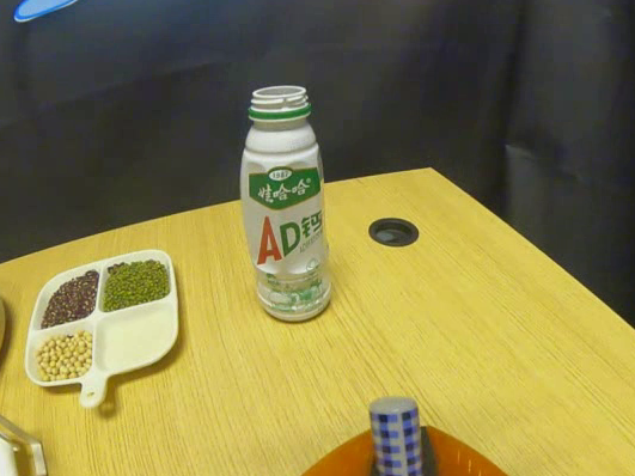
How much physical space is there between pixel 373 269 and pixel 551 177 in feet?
1.60

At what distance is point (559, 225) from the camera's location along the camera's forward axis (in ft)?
2.12

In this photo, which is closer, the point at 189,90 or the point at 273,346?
the point at 273,346

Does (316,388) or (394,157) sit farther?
(394,157)

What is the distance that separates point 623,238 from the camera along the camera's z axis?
540mm

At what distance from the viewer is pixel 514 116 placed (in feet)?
2.16

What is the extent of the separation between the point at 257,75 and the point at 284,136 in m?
0.36

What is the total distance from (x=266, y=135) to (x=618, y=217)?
2.061 feet

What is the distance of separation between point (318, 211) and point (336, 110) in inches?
15.25

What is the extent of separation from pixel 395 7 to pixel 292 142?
474mm

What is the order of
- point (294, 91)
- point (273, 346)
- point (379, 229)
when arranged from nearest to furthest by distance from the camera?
point (294, 91) → point (273, 346) → point (379, 229)

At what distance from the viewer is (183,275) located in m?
0.38

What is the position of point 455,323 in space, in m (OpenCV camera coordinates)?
(0.113, 0.082, 0.305)

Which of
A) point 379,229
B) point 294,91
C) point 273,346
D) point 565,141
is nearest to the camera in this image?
point 294,91

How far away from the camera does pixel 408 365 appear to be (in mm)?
271

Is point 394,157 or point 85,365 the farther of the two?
point 394,157

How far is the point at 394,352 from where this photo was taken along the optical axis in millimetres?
284

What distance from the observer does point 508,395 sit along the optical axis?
0.772ft

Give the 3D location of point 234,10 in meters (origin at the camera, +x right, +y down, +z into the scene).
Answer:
(-0.141, -0.370, 0.460)

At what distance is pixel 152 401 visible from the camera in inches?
9.96

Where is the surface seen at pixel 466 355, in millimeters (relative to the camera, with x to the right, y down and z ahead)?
(113, 104, 273)

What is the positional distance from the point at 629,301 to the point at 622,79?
0.48m

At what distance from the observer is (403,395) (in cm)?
24.8
